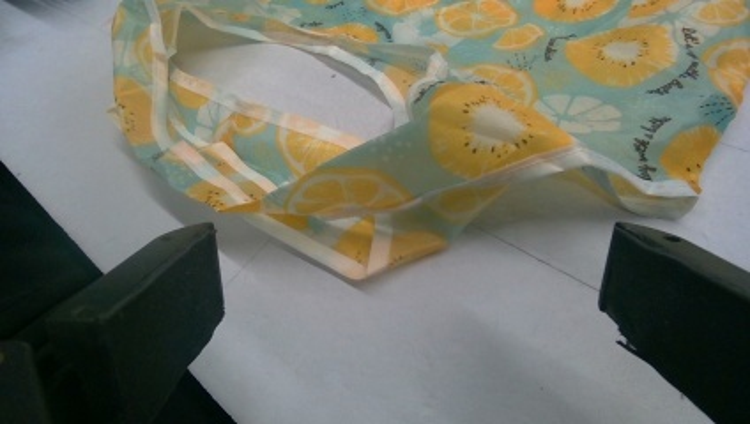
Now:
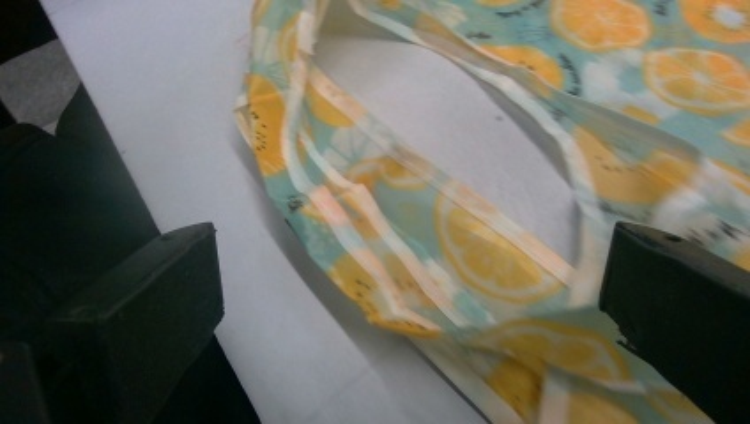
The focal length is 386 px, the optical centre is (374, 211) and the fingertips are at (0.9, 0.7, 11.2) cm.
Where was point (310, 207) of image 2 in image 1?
[170, 154]
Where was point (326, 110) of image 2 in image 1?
[188, 97]
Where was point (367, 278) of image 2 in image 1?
[218, 189]
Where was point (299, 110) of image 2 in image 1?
[166, 101]
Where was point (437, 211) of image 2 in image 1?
[279, 141]
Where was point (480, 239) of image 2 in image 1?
[311, 149]
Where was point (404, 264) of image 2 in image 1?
[259, 185]
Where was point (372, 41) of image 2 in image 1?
[230, 48]
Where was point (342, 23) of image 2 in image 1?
[203, 40]
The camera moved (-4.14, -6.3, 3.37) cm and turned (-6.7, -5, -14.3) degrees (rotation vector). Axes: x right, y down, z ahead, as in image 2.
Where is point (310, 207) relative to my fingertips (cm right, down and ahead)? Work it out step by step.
Same point in image 1: (170, 154)
Lens distortion: small
Without the rotation = (170, 154) rotated by (6.7, 5, 14.3) degrees = (231, 66)
Disparity in y = 66 - 207 = -141 px
Pixels from centre = 66 - 211 = -145 px
Depth = (focal length * move down - pixels from centre * move ahead) / disparity = (386 * (-6.3) - (-145) * 3.37) / (-141) = (-2431.8 - (-488.65)) / (-141) = -1943.15 / (-141) = 13.8 cm
Right of the camera = (x - centre x) * depth / focal length = (310 - 374) * 13.8 / 386 = -2.3 cm
Down from the camera = (y - centre y) * depth / focal length = (207 - 211) * 13.8 / 386 = -0.1 cm
From the fingertips = (right, down, depth) - fingertips = (-2.3, -0.1, 13.8) - (0.9, 0.7, 11.2) = (-3.2, -0.8, 2.6) cm
Between the fingers? no
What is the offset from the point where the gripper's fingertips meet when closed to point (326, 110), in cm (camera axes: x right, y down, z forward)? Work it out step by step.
Same point in image 1: (188, 97)
Lens distortion: small
Without the rotation = (188, 97) rotated by (6.7, 5, 14.3) degrees = (259, 12)
Disparity in y = 12 - 110 = -98 px
Pixels from centre = 12 - 211 = -199 px
Depth = (focal length * move down - pixels from centre * move ahead) / disparity = (386 * (-6.3) - (-199) * 3.37) / (-98) = (-2431.8 - (-670.63)) / (-98) = -1761.17 / (-98) = 18.0 cm
Right of the camera = (x - centre x) * depth / focal length = (326 - 374) * 18.0 / 386 = -2.2 cm
Down from the camera = (y - centre y) * depth / focal length = (110 - 211) * 18.0 / 386 = -4.7 cm
From the fingertips = (right, down, depth) - fingertips = (-2.2, -4.7, 18.0) - (0.9, 0.7, 11.2) = (-3.1, -5.4, 6.8) cm
Between the fingers? no
